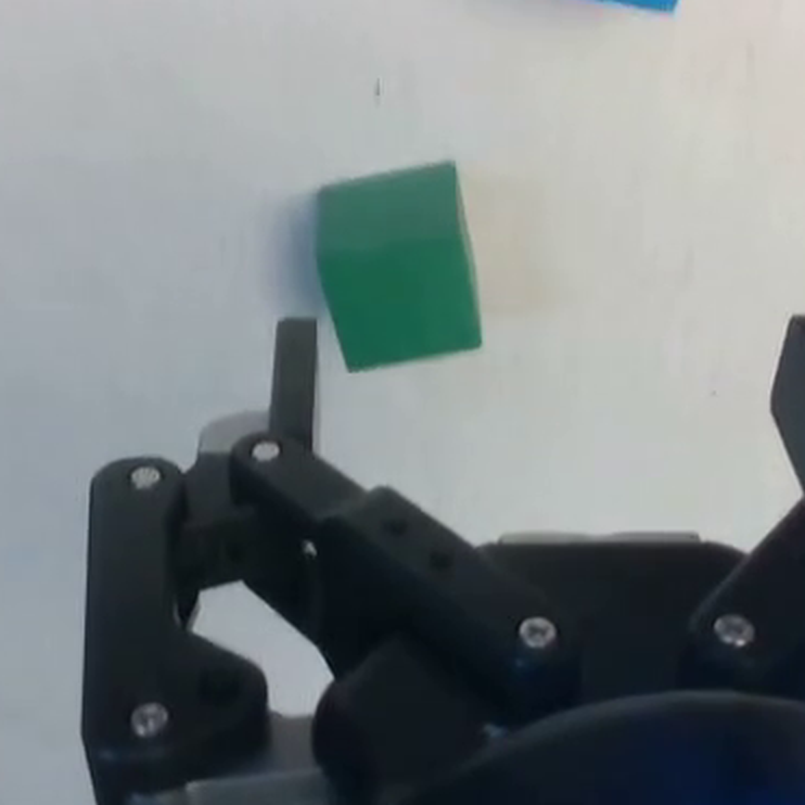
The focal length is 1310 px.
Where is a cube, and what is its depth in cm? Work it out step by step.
Location: (393, 250)
Endpoints: (379, 176), (413, 360)
Apparent span = √((413 − 379)² + (360 − 176)²) = 187 px
Physical span ≈ 6.6 cm
Depth = focal length × physical span / apparent span = 1310 × 6.6 / 187 = 46.2 cm
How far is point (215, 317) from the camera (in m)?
0.518
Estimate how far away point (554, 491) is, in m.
0.576
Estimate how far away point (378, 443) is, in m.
0.559
